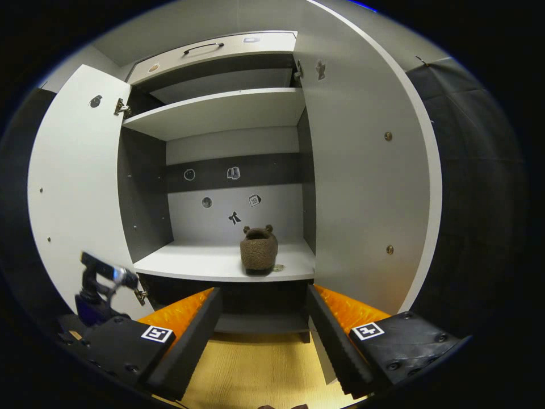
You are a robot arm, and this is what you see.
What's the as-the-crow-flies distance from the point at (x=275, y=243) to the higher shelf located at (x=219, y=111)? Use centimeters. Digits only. 42.2
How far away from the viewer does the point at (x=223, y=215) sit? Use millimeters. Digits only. 623
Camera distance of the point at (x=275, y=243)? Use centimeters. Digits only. 46.3
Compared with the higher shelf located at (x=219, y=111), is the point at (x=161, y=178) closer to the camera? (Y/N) N
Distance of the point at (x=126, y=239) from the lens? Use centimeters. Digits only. 35.9
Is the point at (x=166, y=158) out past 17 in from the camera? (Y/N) Y
